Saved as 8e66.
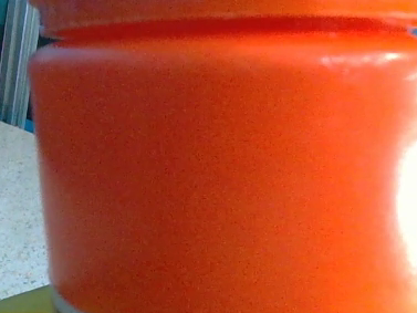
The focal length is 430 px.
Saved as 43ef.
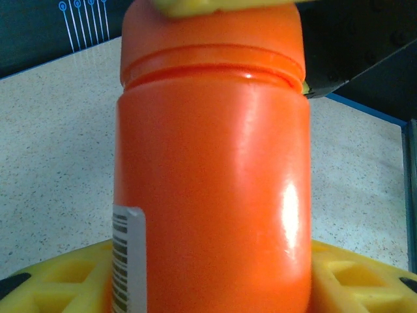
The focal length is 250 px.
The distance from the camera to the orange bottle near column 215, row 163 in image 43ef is 52 millimeters.
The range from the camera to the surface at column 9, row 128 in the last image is 379 millimeters.
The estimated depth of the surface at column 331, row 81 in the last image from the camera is 132 millimeters.
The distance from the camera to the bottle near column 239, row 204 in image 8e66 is 45 millimeters.
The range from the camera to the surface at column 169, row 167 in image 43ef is 53 millimeters.
